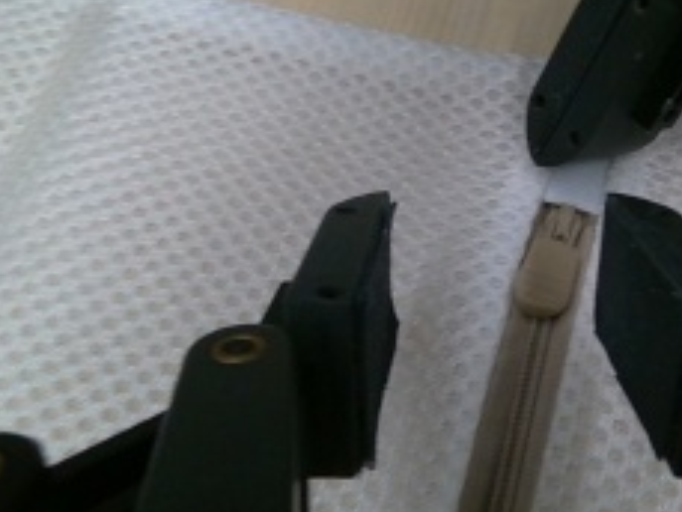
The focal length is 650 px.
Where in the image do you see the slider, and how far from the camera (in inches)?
(558,260), 4.9 inches

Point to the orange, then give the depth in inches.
Not in frame.

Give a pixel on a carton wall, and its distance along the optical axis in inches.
Can't see any carton wall.

